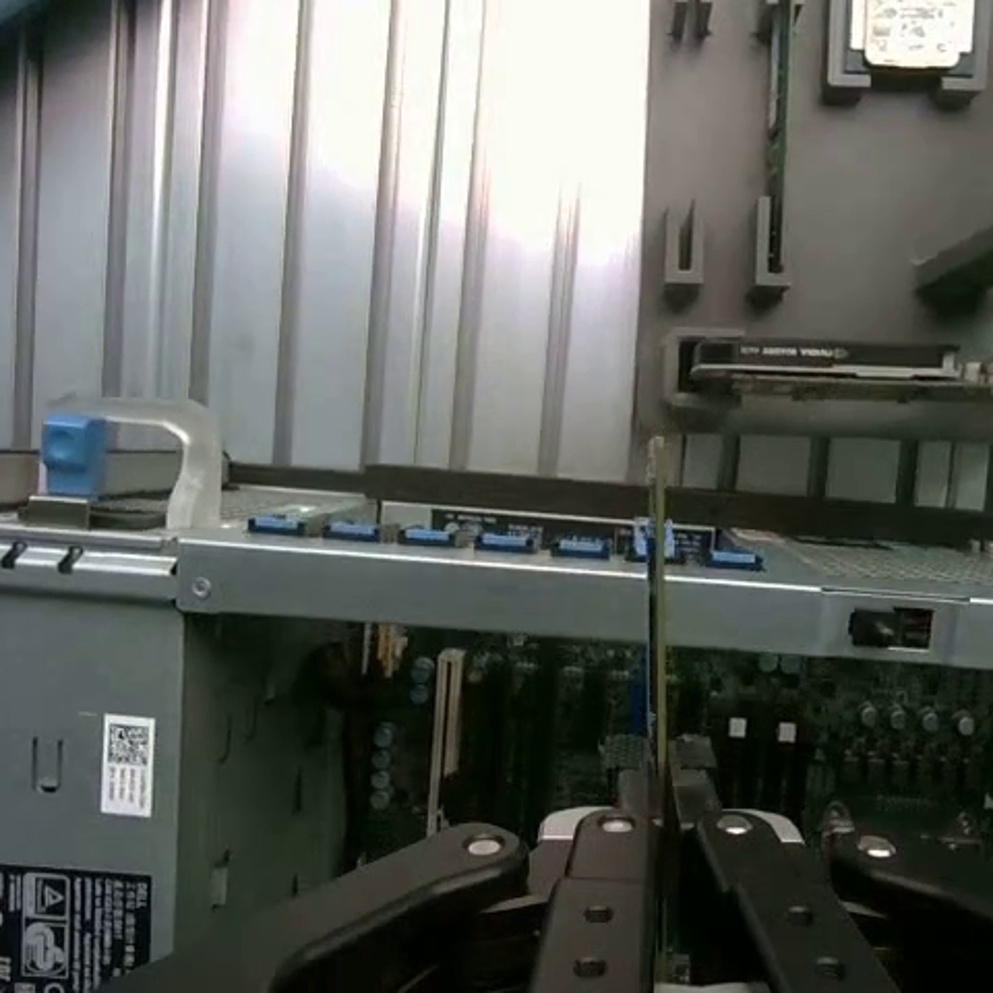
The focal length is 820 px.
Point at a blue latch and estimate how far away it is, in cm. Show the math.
Position in the image: (71, 435)
Edge pixels: (70, 496), (75, 415)
Size in pixels = √((75 − 70)² + (496 − 415)²) = 81 px
Actual size ≈ 2.1 cm
Distance from the camera = focal length × actual size ÷ size in pixels = 820 × 2.1 ÷ 81 = 21.3 cm
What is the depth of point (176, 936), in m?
0.212
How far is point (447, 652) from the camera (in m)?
0.346
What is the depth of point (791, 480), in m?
0.358
